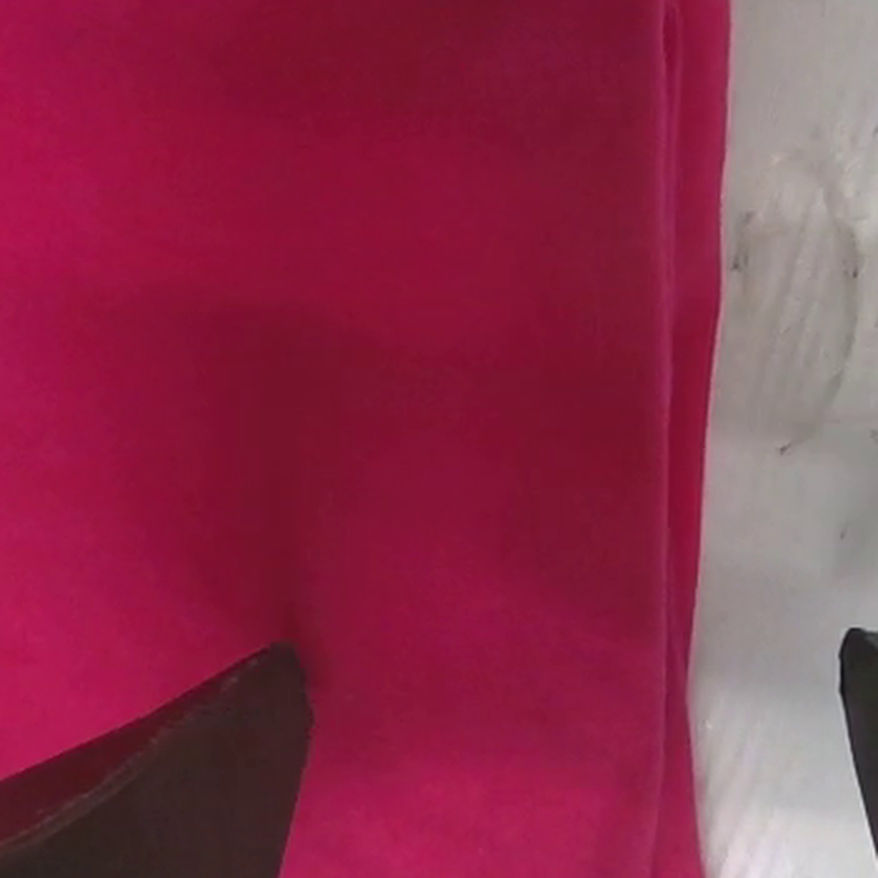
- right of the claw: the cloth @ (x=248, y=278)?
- No
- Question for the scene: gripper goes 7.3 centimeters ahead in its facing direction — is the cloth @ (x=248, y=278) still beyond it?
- No
